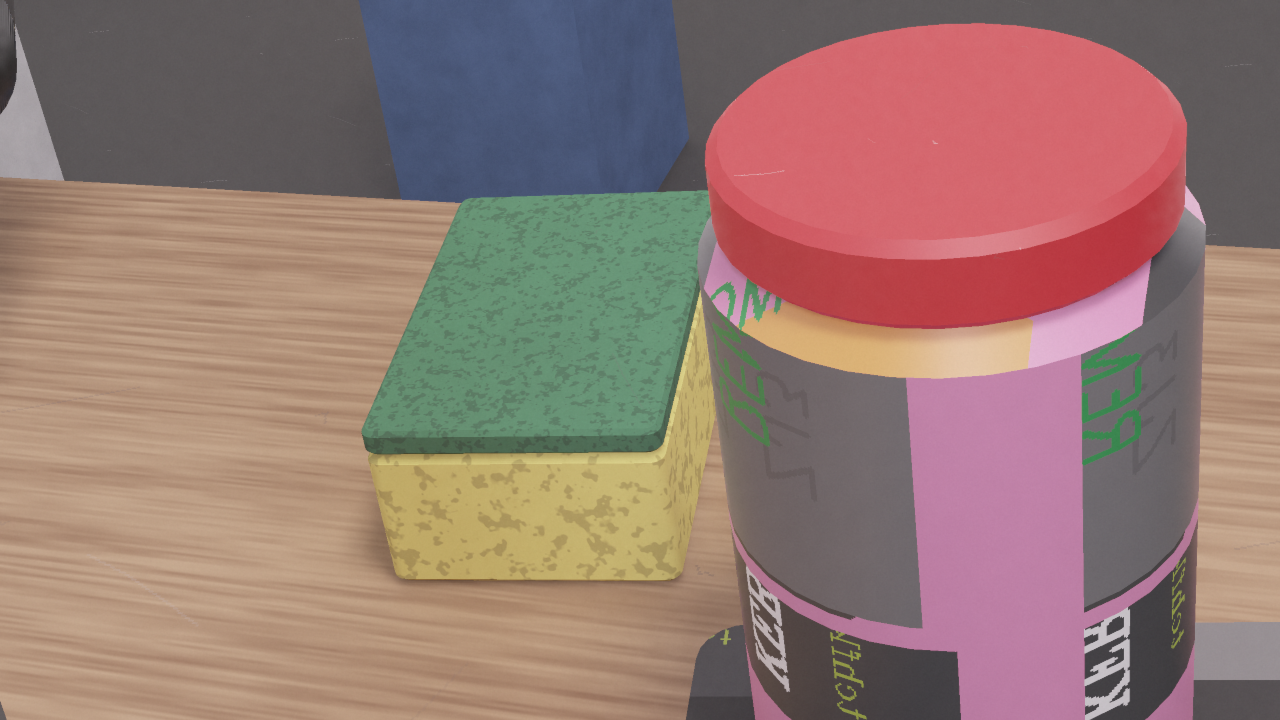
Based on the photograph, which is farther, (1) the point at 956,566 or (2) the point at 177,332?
(2) the point at 177,332

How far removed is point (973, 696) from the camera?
0.34m

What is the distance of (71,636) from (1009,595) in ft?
0.74

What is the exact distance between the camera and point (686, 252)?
482 mm

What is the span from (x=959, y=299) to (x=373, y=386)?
0.25m

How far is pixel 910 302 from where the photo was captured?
0.991 feet

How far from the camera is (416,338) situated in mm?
466

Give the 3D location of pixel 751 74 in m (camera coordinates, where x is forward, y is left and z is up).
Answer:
(2.443, -0.128, 0.328)

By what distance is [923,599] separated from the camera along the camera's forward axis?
32.8 cm

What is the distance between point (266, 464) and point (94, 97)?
7.266ft

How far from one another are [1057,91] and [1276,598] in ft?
0.47

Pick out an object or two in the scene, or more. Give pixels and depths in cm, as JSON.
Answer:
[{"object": "sponge", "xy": [550, 394], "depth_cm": 44.2}]

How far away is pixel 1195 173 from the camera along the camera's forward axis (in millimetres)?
2137

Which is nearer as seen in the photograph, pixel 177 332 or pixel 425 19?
pixel 177 332

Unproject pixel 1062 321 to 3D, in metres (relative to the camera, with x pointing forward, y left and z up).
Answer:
(0.306, -0.061, 0.006)

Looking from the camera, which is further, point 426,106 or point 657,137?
point 657,137

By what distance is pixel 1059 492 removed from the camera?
0.32 metres

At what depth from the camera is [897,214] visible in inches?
11.99
